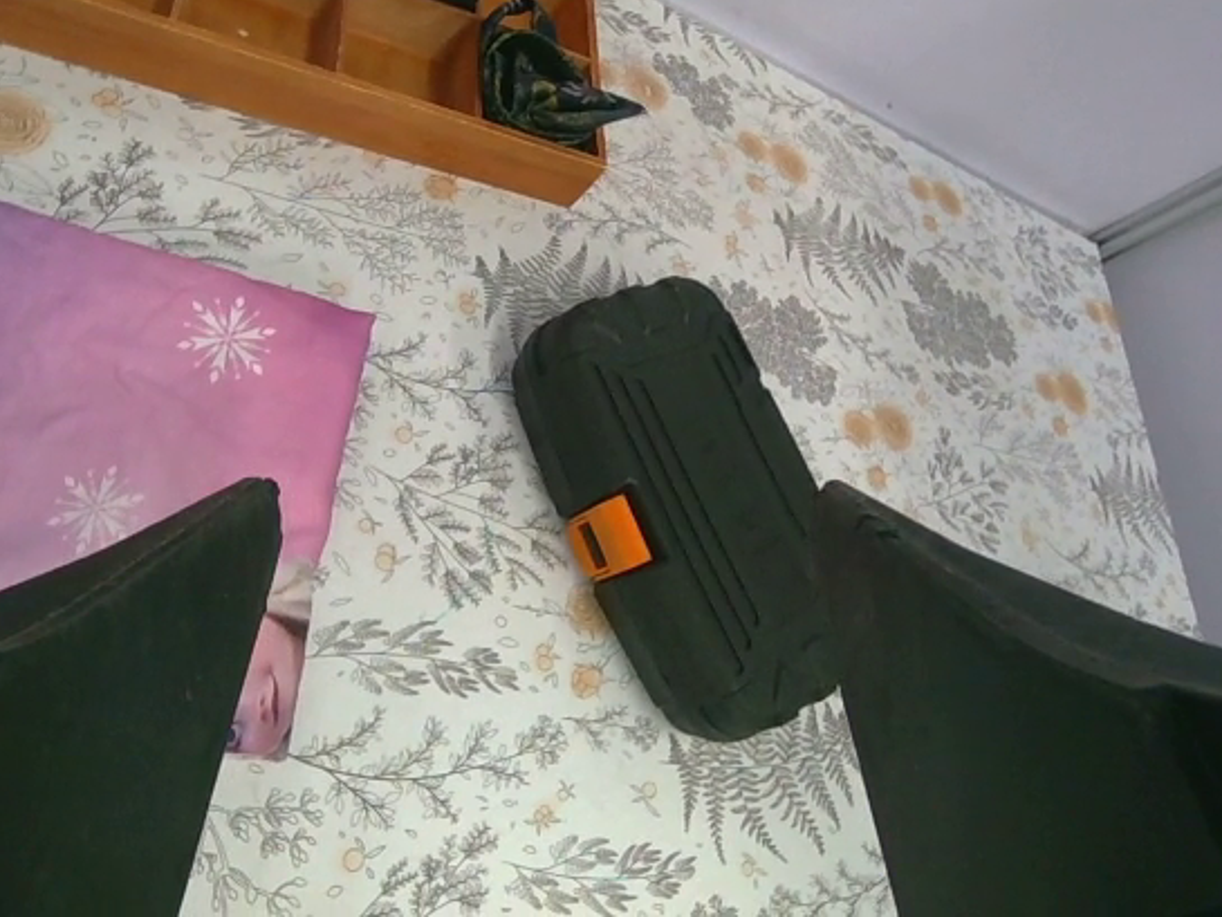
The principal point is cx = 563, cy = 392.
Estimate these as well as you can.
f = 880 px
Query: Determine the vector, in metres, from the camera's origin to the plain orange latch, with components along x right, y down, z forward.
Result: (0.023, 0.077, 0.451)
